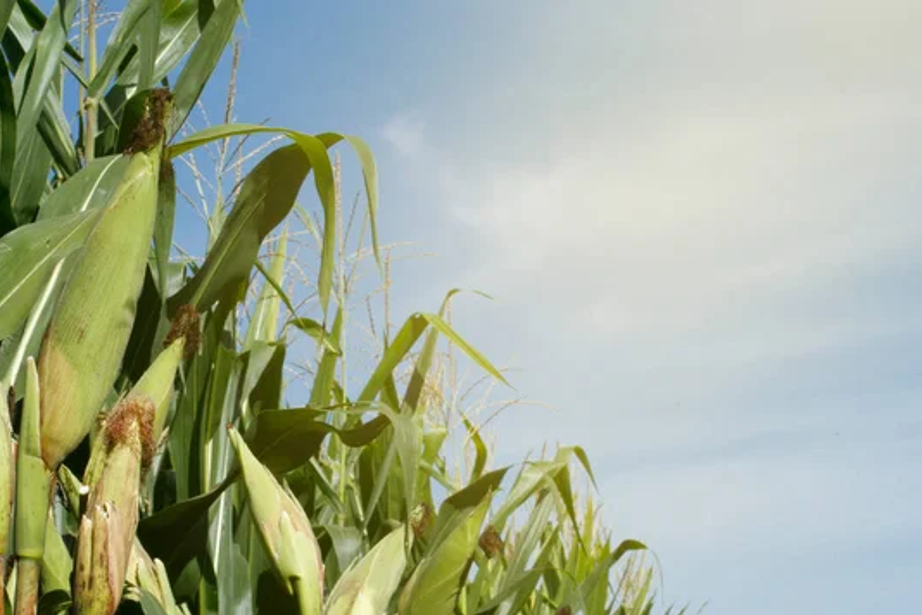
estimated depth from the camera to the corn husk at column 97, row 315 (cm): 119
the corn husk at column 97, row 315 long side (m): 0.24
